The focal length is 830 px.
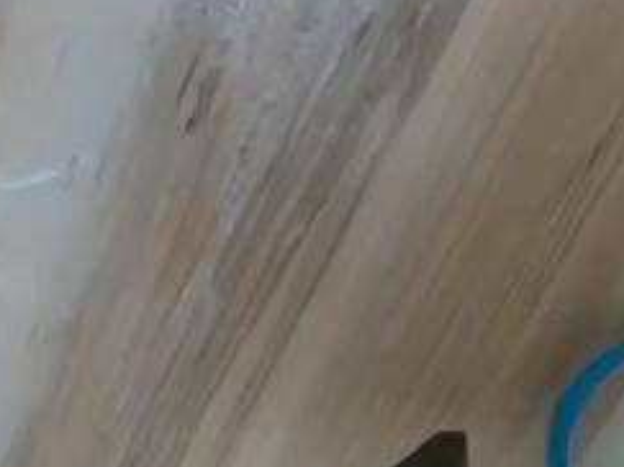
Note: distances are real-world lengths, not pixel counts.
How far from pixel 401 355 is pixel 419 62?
0.127ft

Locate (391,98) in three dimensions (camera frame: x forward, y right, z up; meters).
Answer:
(0.108, 0.010, 0.017)

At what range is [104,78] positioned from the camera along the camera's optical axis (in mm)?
116

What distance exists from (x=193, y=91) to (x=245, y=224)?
0.018 metres

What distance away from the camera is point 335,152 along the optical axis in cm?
11.1

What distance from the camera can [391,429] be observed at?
117mm

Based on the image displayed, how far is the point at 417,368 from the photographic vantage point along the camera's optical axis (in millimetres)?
114

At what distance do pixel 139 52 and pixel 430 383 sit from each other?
5.6 cm

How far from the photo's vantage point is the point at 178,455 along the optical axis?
12.4 centimetres

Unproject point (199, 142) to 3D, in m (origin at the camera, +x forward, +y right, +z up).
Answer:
(0.114, -0.013, 0.011)

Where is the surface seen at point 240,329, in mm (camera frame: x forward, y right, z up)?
(118, -9, -13)

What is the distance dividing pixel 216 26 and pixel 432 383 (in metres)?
0.054

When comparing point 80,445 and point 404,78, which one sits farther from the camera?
point 80,445

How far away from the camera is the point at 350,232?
0.112 m

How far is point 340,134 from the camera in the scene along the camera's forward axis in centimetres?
11.0

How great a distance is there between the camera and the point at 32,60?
0.117m

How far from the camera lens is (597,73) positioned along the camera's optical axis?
0.332ft

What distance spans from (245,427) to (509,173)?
5.2 cm

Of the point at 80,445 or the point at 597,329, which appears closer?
the point at 597,329

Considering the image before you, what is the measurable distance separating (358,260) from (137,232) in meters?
0.029
